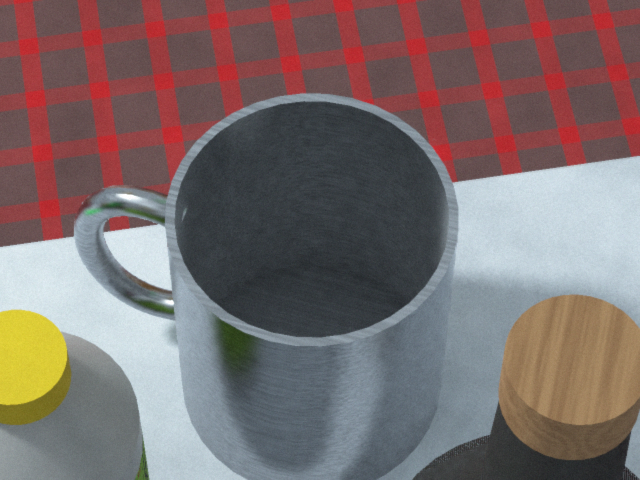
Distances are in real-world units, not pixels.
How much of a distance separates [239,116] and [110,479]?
128mm

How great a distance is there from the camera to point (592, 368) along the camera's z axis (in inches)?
18.46

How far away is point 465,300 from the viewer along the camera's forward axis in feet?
2.688

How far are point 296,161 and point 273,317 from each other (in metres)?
0.074

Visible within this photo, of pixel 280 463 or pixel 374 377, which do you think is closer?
pixel 374 377

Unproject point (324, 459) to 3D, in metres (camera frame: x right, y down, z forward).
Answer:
(0.001, 0.072, 0.757)

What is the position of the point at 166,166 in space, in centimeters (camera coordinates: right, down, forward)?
(-12.5, -6.0, 186.2)

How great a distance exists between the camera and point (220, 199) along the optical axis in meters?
0.758

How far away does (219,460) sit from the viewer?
0.787 m

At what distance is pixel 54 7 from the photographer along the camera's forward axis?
194.1 cm

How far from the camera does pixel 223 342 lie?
0.703 meters

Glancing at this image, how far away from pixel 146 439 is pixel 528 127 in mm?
1126

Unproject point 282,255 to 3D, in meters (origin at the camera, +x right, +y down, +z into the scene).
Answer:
(-0.013, 0.005, 0.813)

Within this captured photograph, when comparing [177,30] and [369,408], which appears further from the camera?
[177,30]

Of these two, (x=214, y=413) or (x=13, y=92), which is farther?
(x=13, y=92)

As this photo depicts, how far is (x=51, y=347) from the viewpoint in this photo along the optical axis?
644 millimetres

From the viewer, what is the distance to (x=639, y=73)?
6.263ft

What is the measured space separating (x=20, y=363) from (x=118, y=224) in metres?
1.196

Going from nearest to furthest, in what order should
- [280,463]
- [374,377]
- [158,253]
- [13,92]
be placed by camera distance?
[374,377]
[280,463]
[158,253]
[13,92]

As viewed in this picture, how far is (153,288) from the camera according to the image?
787 millimetres

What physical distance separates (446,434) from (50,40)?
3.890 feet

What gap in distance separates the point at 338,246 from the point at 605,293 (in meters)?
0.098

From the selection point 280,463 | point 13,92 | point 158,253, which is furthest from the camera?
point 13,92
